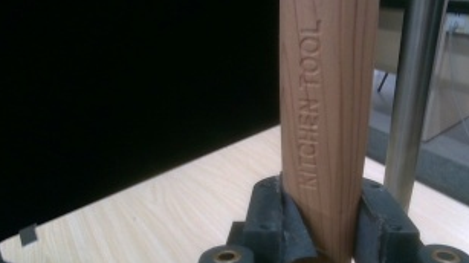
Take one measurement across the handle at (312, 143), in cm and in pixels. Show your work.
Actual span ≈ 2.1 cm
Opposite edges: (283, 143), (365, 143)
Apparent span = 365 − 283 = 82 px
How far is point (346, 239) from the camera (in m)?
0.091
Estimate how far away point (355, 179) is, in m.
0.085
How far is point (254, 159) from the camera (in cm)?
64.9
